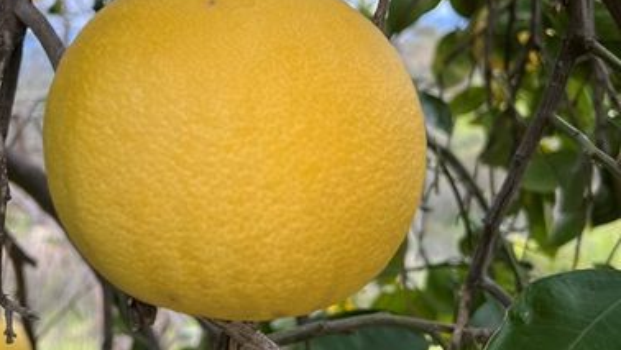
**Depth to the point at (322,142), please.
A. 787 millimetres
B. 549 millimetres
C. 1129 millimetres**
B. 549 millimetres

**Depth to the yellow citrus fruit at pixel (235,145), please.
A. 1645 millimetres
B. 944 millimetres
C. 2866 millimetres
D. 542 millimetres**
D. 542 millimetres

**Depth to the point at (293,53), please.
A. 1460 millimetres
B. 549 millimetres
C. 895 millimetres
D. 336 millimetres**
B. 549 millimetres

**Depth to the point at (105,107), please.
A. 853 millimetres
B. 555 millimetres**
B. 555 millimetres

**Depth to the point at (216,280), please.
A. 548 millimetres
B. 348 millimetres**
A. 548 millimetres

